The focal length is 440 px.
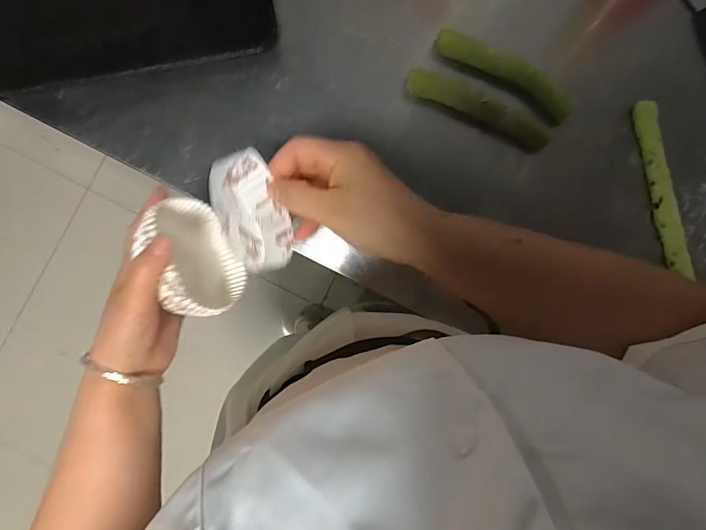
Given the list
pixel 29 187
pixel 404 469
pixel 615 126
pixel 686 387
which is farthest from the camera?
pixel 29 187

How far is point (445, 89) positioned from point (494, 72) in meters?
0.074

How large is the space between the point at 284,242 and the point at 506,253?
0.539 ft

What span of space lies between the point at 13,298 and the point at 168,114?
4.295 ft

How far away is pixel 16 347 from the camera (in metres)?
1.466

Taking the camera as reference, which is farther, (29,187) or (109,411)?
(29,187)

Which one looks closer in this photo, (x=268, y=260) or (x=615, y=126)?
(x=268, y=260)

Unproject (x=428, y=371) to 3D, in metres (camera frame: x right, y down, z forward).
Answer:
(0.040, 0.056, 0.233)

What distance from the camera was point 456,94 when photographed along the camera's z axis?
1.857 ft

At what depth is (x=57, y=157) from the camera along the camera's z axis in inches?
55.88

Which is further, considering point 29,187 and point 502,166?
point 29,187

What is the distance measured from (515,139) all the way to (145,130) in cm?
48.6

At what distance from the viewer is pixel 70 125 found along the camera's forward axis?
548 mm

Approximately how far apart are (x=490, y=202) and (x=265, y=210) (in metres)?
0.371

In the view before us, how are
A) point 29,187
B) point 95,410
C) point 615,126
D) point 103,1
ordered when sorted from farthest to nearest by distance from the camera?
1. point 29,187
2. point 615,126
3. point 103,1
4. point 95,410

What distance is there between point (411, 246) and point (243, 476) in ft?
0.553

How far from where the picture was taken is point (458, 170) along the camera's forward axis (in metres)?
0.587

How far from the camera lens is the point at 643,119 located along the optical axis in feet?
1.984

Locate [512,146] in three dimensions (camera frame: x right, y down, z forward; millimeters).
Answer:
(214, -159, 594)

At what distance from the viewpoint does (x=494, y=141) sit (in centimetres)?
59.2

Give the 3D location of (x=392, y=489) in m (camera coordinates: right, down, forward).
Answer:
(0.017, 0.096, 0.189)

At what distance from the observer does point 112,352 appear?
33.7 centimetres

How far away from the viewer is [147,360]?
35.7 cm
